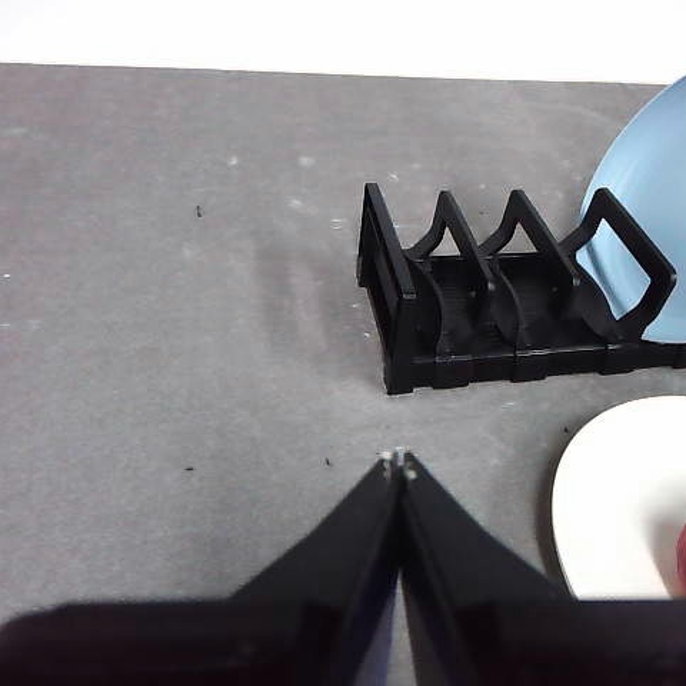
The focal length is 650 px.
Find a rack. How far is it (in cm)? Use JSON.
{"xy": [483, 313], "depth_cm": 37.9}
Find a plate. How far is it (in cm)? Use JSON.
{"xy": [633, 475], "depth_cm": 35.5}
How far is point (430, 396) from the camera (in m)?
0.395
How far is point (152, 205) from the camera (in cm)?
50.4
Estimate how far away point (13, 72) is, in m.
0.641
